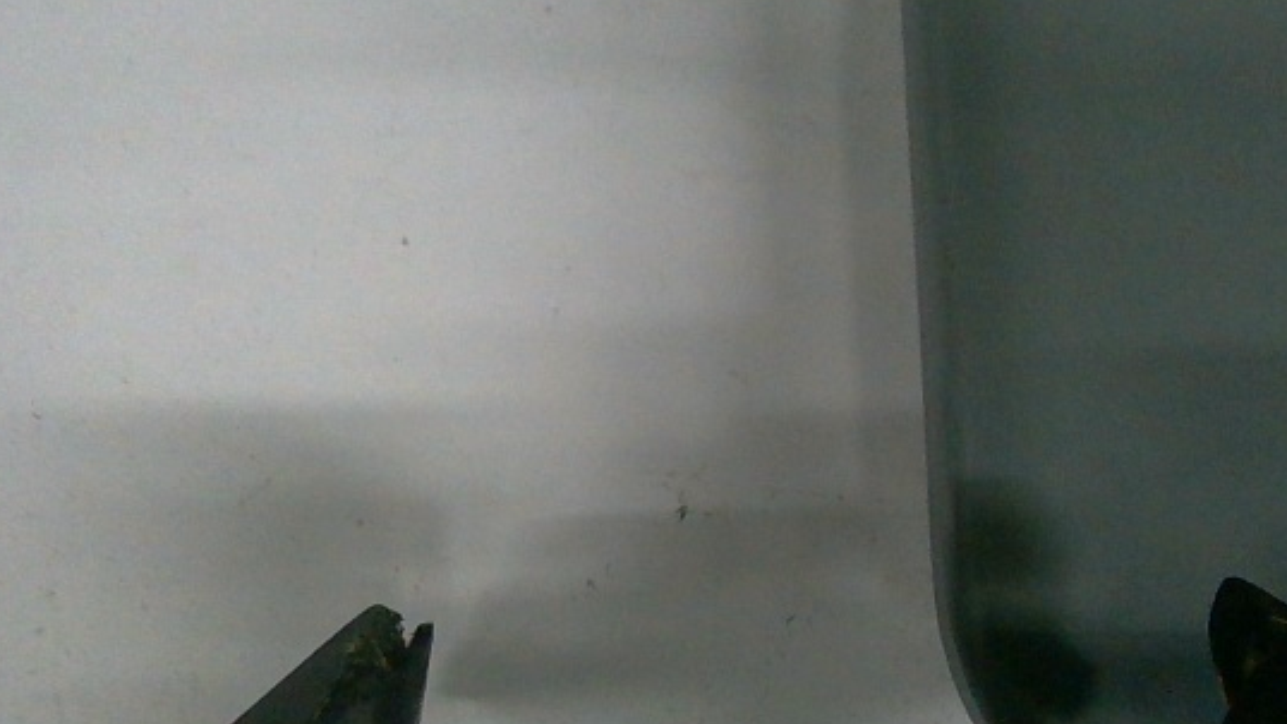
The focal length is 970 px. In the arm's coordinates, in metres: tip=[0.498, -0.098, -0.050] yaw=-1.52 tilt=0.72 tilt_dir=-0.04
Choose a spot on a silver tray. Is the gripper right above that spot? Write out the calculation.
Silver tray: at (1177, 296)
Spot straight below the gripper: (783, 621)
Error right in the picture: about 0.049 m
Error up in the picture: about 0.039 m
Picture right, in the arm's axes = (cos(yaw), sin(yaw)) = (cos(-1.52), sin(-1.52)) = (0.051, -0.999)
Picture up, in the arm's axes = (-sin(yaw), cos(yaw)) = (0.999, 0.051)
Move = error right * picture right + error up * picture up = 0.049 * (0.051, -0.999) + 0.039 * (0.999, 0.051) = (0.041, -0.047) m
Target = tip + move = (0.498, -0.098) + (0.041, -0.047) = (0.539, -0.145) m
Length of the move = sqrt(0.041^2 + (-0.047)^2) = 0.062 m
Lined up (within 0.02 m)? 0.062 >= 0.02, so no
